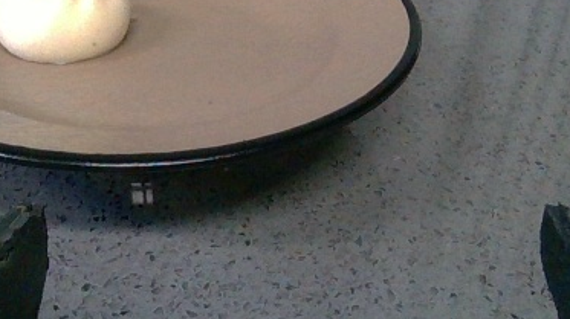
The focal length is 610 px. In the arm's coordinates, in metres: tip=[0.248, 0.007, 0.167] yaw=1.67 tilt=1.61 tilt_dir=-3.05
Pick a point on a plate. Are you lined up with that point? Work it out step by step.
Plate: at (266, 38)
Where the gripper would land, going straight down: below the image
Gap right in the image ≈ 0.007 m
Gap up in the image ≈ 0.179 m
Image right, in the arm's axes = (cos(yaw), sin(yaw)) = (cos(1.67), sin(1.67)) = (-0.099, 0.995)
Image up, in the arm's axes = (-sin(yaw), cos(yaw)) = (-0.995, -0.099)
Move = gap right · image right + gap up · image up = 0.007 · (-0.099, 0.995) + 0.179 · (-0.995, -0.099) = (-0.179, -0.011) m
New position = tip + move = (0.248, 0.007) + (-0.179, -0.011) = (0.069, -0.004) m
Distance to move = √((-0.179)² + (-0.011)²) = 0.179 m
Lined up (within 0.02 m)? 0.179 ≥ 0.02, so no
